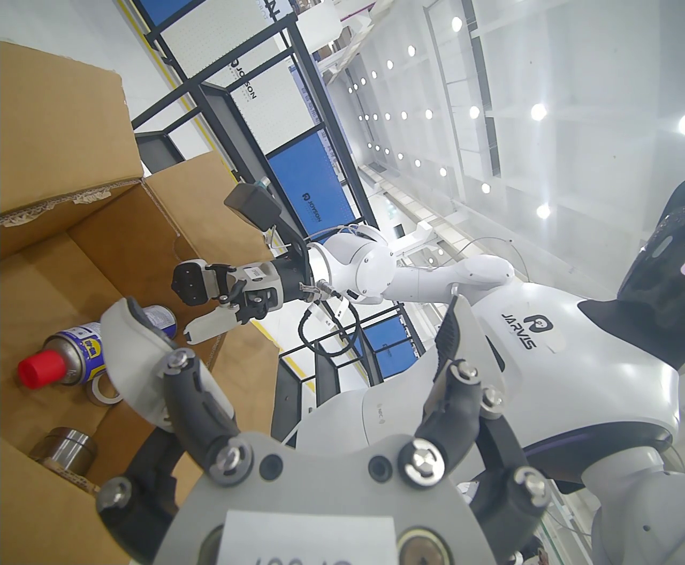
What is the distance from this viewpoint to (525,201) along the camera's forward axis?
474.4 cm

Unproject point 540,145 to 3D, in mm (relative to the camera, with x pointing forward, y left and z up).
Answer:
(4101, -3617, 2390)

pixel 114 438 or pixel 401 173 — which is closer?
pixel 114 438

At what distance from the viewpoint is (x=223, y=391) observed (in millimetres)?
312

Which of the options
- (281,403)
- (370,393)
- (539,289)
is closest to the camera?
(539,289)

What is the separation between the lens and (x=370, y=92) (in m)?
6.655

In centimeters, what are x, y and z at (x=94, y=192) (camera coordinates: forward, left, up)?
(24.8, 23.7, 9.6)

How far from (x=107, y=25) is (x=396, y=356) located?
157.47 inches

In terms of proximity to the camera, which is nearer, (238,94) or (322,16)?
(238,94)

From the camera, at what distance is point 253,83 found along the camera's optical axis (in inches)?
89.66

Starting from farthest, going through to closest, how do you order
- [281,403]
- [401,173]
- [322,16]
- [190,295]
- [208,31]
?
[401,173] > [322,16] > [208,31] > [281,403] > [190,295]

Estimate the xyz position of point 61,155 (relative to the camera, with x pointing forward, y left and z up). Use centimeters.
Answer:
(19.8, 22.5, 11.1)

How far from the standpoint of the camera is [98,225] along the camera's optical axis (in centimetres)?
34.3

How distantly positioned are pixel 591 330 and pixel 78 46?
96.91 inches

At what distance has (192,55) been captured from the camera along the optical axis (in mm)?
2177

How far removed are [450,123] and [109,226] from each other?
674.8cm

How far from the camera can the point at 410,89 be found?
18.946 feet

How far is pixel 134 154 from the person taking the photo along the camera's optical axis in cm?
29.4

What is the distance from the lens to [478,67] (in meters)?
4.375

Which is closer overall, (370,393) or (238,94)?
(370,393)

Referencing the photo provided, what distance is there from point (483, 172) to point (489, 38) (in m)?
2.284

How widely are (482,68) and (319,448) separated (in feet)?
20.925

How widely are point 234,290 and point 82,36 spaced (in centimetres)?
228.3
